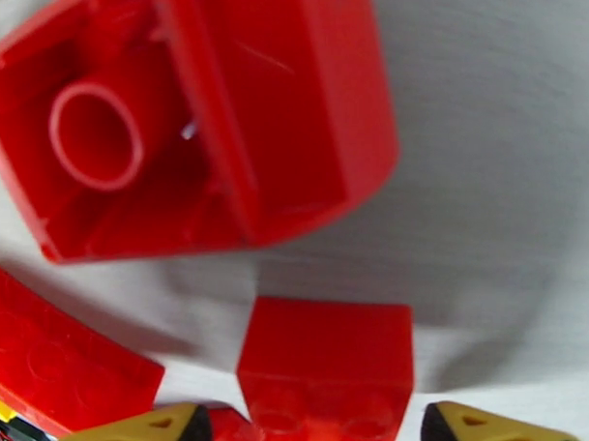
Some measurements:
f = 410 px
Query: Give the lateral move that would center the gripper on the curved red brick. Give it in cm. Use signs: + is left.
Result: +7.5
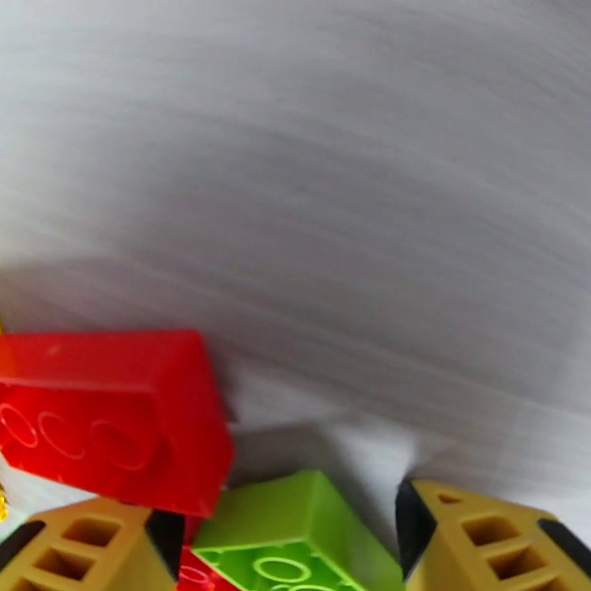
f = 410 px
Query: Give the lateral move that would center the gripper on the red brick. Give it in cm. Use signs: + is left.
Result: +3.6
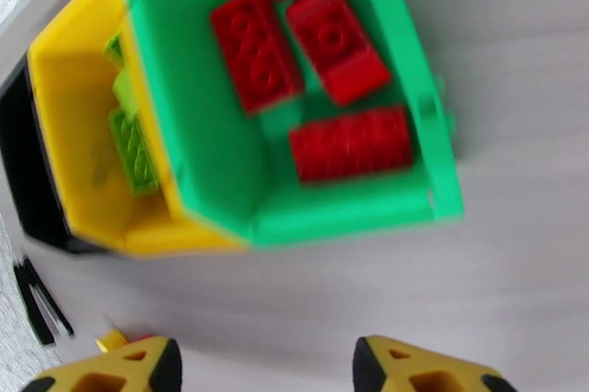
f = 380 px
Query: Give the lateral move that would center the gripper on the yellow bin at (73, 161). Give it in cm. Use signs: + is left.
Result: +14.4
